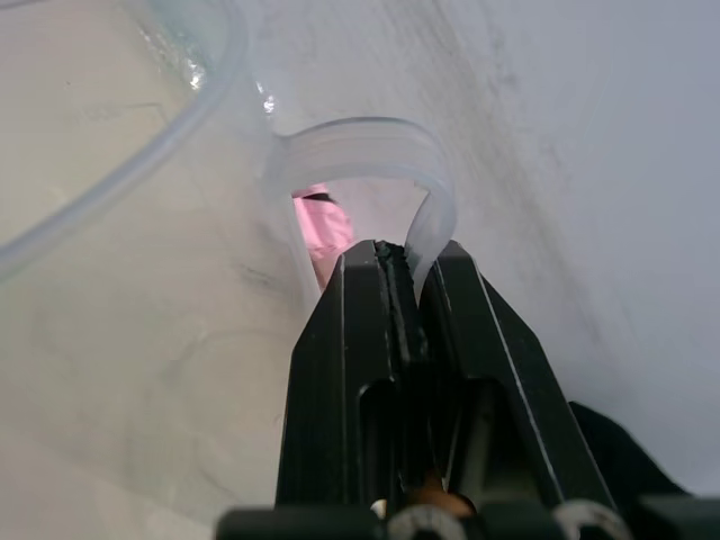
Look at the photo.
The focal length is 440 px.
[request] distance camera the spot at 448,113
In centimeters, please.
[reply] 56.1 cm
[request] Is it the spot at 419,271 or the spot at 502,162 that's farther from the camera?
[reply] the spot at 502,162
[request] Tell me how far into the scene the spot at 484,120 sits, measured from the camera. In centimeters, please.
[reply] 56.0 cm
[request] Depth to the spot at 475,135, please. In centimeters, please.
[reply] 57.0 cm
[request] The spot at 509,106 — depth? In centimeters, please.
[reply] 54.7 cm
[request] Distance, the spot at 448,113 to the spot at 502,162? In centimeters, please.
[reply] 9.8 cm
[request] Say the depth of the spot at 523,75. In centimeters, please.
[reply] 52.3 cm
